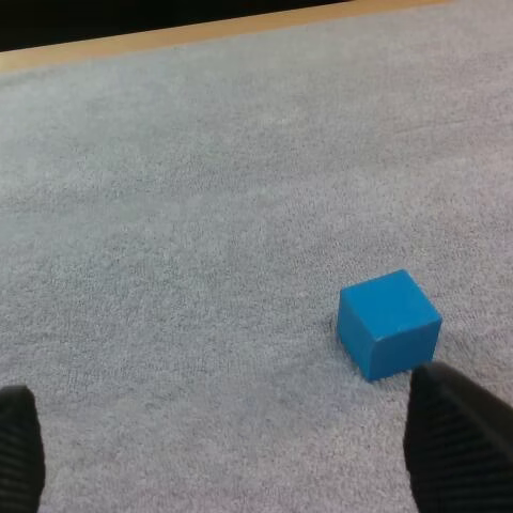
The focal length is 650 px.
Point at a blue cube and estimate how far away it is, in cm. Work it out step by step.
Pixel: (388, 321)
Edges: (341, 340), (435, 309)
Span in the image = sqrt((435 - 341)^2 + (340 - 309)^2) = 99 px
Real span ≈ 4.9 cm
Distance from the camera = focal length * real span / span in the image = 650 * 4.9 / 99 = 32.2 cm
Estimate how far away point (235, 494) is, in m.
0.296
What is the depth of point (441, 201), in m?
0.415
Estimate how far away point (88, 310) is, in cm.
38.5
